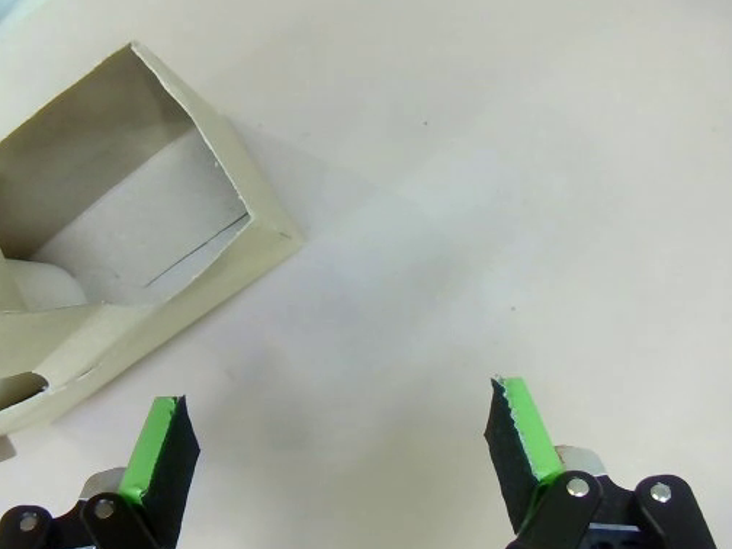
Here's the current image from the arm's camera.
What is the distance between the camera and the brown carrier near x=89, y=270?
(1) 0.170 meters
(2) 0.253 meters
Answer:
(2)
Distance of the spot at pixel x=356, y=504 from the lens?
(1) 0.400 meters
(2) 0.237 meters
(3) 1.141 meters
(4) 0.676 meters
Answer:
(2)
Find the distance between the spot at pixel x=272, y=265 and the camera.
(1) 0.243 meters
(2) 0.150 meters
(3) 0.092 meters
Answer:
(1)
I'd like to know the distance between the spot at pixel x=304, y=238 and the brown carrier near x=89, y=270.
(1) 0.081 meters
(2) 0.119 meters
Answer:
(2)
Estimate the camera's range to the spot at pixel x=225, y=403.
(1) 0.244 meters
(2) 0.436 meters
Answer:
(1)
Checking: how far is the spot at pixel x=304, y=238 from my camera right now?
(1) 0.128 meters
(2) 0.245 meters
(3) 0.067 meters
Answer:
(2)
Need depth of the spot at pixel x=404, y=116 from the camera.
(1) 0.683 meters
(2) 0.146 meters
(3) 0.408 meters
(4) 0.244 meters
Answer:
(4)
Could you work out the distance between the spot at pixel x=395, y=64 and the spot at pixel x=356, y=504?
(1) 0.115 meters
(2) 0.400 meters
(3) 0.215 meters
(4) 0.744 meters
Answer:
(3)
